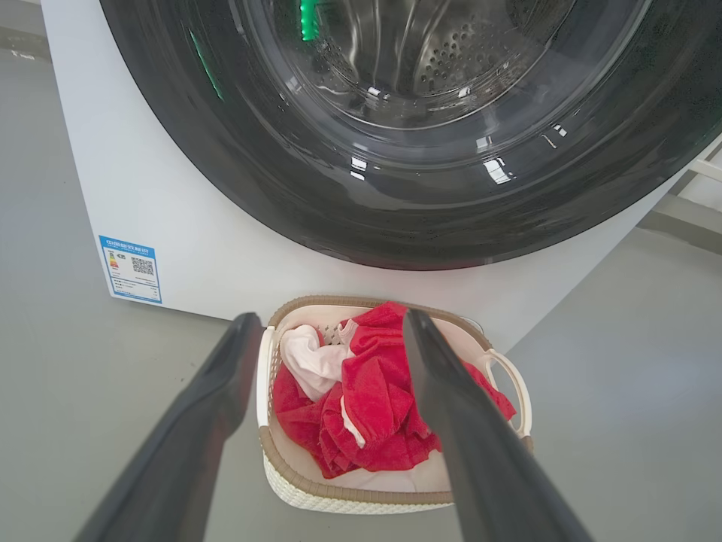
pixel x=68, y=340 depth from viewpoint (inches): 16.7
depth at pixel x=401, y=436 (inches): 15.7
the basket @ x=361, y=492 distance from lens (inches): 12.4
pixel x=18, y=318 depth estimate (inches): 16.4
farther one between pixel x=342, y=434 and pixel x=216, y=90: pixel x=342, y=434
